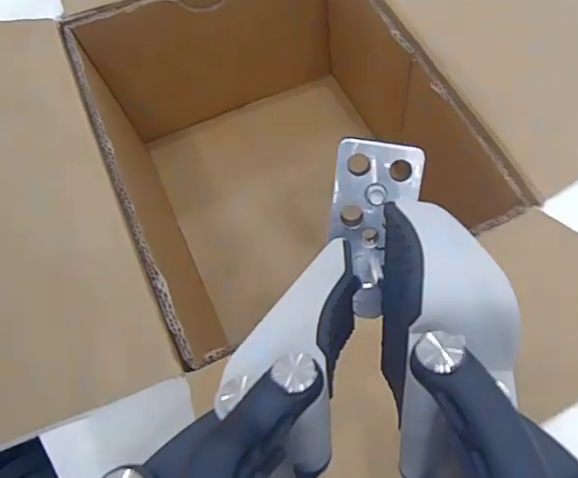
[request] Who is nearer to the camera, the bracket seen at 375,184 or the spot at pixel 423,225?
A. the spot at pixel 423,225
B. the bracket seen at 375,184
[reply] A.
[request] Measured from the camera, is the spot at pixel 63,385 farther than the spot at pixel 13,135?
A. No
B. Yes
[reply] A.
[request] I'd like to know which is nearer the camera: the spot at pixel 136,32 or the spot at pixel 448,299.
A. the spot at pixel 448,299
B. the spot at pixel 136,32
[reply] A.
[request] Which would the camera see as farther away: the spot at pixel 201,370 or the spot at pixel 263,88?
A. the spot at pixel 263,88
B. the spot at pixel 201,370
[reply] A.
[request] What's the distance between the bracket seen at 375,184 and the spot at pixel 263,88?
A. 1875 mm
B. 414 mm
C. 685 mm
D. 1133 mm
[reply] B.
